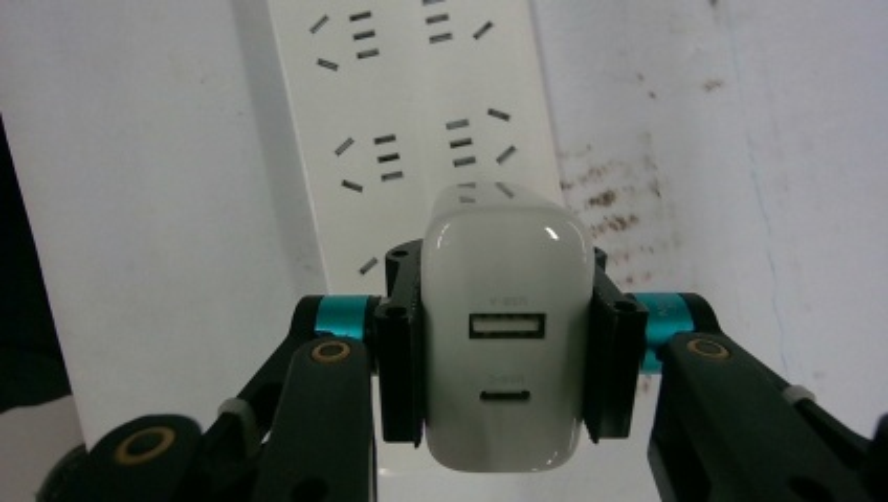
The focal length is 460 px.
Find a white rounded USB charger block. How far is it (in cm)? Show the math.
Location: (507, 272)
Endpoints: (426, 327), (587, 327)
Size in the image = 587 - 426 = 161 px
Actual size ~ 3.0 cm
Distance = focal length * actual size / size in the image = 460 * 3.0 / 161 = 8.6 cm
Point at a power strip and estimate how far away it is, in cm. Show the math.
Location: (415, 78)
Endpoints: (300, 151), (544, 101)
Size in the image = sqrt((544 - 300)**2 + (151 - 101)**2) = 249 px
Actual size ~ 8.5 cm
Distance = focal length * actual size / size in the image = 460 * 8.5 / 249 = 15.7 cm
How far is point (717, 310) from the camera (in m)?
0.181
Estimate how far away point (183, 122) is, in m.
0.185
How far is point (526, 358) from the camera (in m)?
0.084
